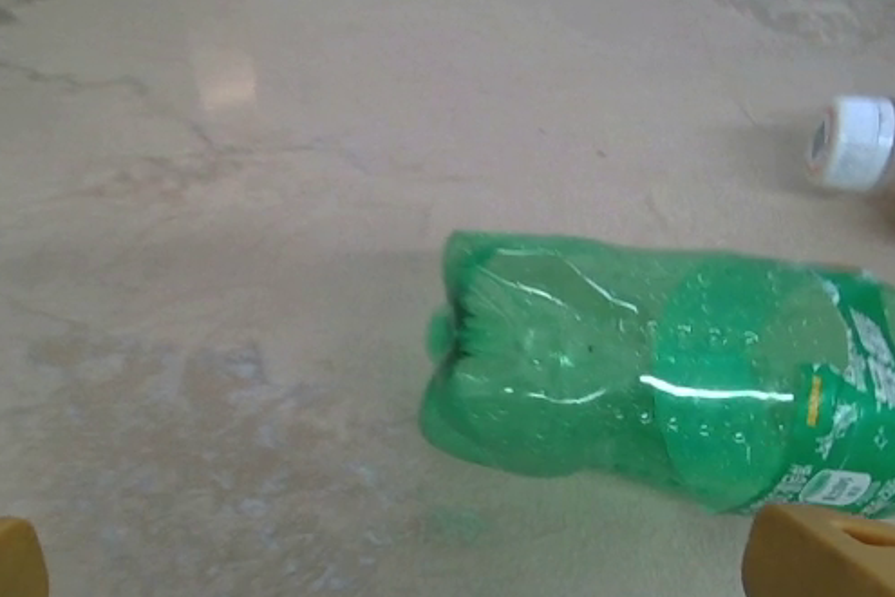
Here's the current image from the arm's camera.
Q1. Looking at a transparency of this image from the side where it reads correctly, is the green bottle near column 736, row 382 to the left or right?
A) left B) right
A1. B) right

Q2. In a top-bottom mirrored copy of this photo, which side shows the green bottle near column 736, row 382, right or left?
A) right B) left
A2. A) right

